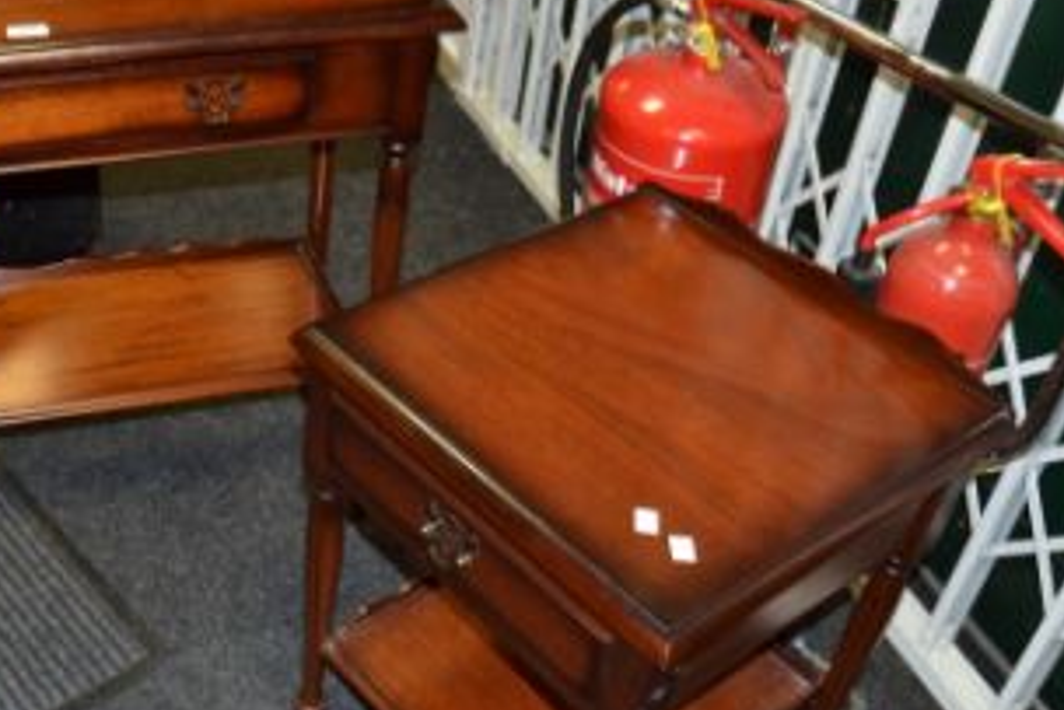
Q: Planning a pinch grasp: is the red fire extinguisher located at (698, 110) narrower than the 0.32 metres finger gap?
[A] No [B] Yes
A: B
